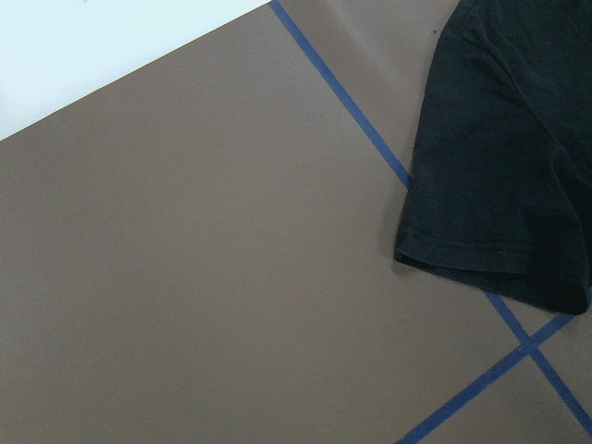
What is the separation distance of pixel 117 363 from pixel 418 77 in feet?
1.222

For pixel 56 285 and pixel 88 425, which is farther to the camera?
pixel 56 285

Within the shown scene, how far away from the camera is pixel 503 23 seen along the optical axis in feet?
1.426

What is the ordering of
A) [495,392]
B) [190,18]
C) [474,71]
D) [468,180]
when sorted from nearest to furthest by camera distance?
[495,392]
[468,180]
[474,71]
[190,18]

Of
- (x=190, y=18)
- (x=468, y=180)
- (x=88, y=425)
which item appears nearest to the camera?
(x=88, y=425)

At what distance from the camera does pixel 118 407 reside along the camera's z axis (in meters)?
0.335

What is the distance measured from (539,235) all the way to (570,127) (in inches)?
4.67

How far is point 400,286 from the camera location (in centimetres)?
36.9

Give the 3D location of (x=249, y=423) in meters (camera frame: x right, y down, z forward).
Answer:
(-0.037, 0.156, 0.337)

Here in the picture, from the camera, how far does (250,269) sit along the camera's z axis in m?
0.366

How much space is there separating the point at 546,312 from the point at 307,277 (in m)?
0.208

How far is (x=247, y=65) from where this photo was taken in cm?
41.2

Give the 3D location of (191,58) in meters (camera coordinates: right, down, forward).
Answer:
(-0.100, -0.158, 0.410)

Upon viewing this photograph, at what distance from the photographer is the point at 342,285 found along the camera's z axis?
36.7cm

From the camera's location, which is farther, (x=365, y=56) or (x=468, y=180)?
(x=365, y=56)

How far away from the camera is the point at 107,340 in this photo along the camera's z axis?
0.346 meters

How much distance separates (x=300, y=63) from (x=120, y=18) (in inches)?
10.57

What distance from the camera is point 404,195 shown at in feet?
1.279

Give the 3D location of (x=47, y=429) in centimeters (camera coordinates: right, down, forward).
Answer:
(-19.1, 15.8, 32.9)

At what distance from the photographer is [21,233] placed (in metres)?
0.363

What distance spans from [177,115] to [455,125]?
26.0 cm

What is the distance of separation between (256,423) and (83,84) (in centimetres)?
42.2

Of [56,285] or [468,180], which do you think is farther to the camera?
[468,180]
